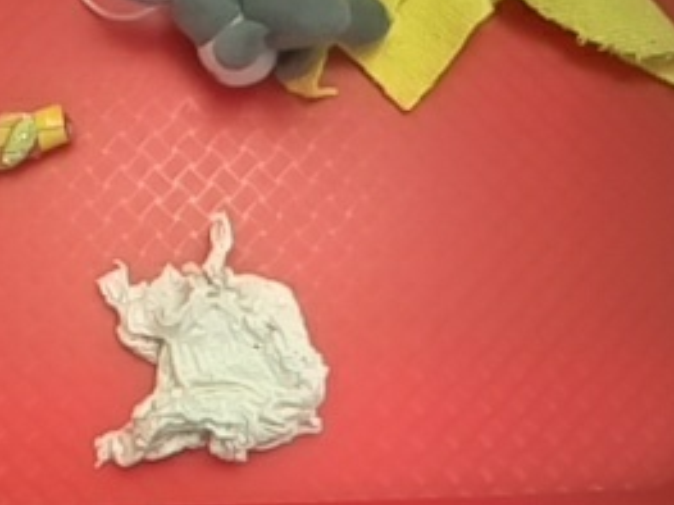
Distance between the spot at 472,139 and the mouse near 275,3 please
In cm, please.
9.0
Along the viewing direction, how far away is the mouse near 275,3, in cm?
26.5
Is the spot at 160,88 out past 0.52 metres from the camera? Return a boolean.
False
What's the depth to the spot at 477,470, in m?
0.294
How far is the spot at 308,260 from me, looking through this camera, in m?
0.296
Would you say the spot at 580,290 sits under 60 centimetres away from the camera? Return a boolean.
True
